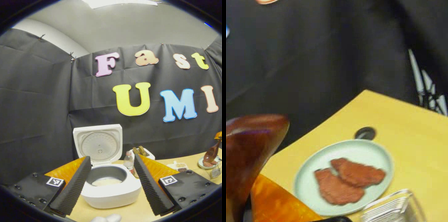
Q1. Point (338, 58) — depth?
A1. The camera is 68.7 cm from point (338, 58).

Q2. Find how much deeper point (325, 26) is than the round plate @ (370, 155) in this image.
A2. Point (325, 26) sits 19.3 cm further back.

Q3. Need the closer of point (325, 81) and point (291, 43) to the camera.
A3. It looks like point (291, 43) is nearer.

Q4. Which is the more distant of point (257, 124) and point (285, 60)?
A4. Point (285, 60) is more distant.

Q5. From the camera, how far is point (234, 38)?
A5. Estimated at 48.3 cm.

Q6. Estimate the distance that separates point (338, 58) and point (257, 124).
A6. Just about 64.9 cm.

Q7. How far do you reckon point (285, 60) is from the round plate @ (370, 155)?
A7. Looks like 36.9 cm.

